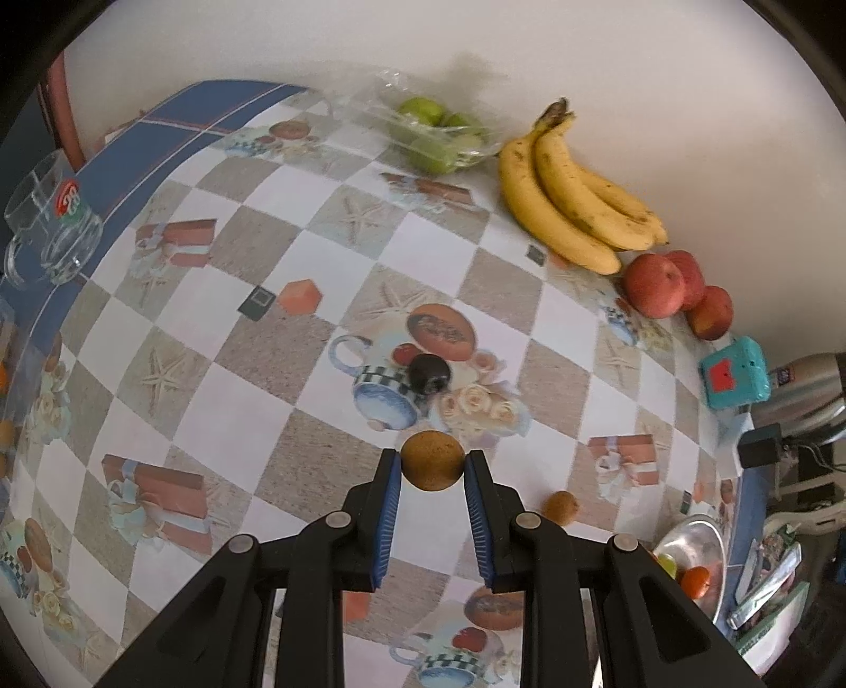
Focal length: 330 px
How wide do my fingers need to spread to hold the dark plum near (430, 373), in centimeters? Around 2.8cm.
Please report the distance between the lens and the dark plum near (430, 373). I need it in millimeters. Around 199mm.
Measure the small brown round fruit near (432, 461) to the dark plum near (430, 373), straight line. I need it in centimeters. Around 8.4cm.
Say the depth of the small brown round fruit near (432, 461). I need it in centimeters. Around 12.2cm.
